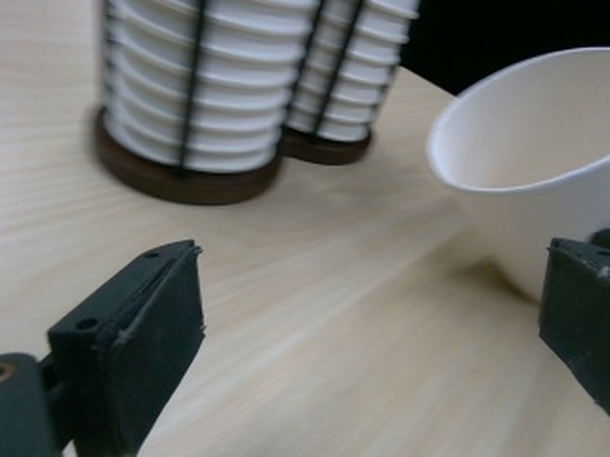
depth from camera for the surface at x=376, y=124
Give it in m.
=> I'd estimate 0.370 metres.
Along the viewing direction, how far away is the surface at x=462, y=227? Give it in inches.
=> 10.7 inches.
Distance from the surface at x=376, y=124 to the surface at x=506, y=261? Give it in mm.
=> Looks like 199 millimetres.
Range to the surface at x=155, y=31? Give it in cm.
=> 17.0 centimetres.
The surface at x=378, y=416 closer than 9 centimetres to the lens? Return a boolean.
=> false
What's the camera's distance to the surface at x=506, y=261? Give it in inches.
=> 8.3 inches or so.
